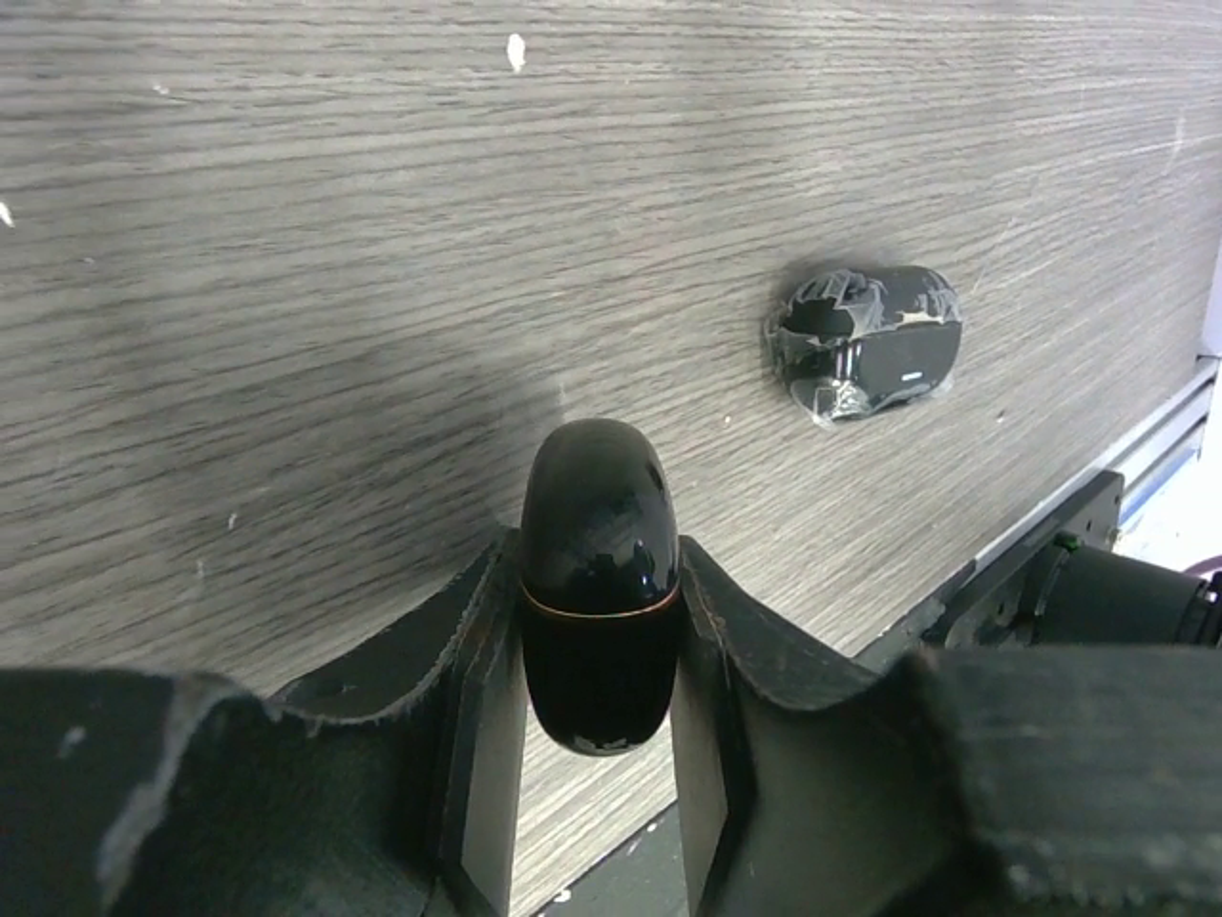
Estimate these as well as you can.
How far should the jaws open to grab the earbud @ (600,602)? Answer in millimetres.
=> roughly 24 mm
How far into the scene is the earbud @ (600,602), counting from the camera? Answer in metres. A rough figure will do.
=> roughly 0.11 m
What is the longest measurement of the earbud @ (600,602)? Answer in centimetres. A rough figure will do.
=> roughly 5 cm
